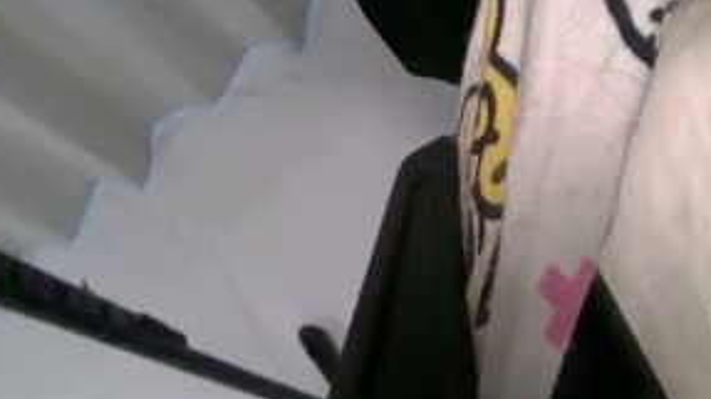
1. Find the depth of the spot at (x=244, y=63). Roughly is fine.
approx. 5 ft
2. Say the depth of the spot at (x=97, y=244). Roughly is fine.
approx. 5 ft
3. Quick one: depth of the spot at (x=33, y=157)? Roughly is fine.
approx. 5 ft
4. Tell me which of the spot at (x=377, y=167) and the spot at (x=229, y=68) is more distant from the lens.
the spot at (x=229, y=68)
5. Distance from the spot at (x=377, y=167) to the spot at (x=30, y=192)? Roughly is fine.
approx. 2 ft
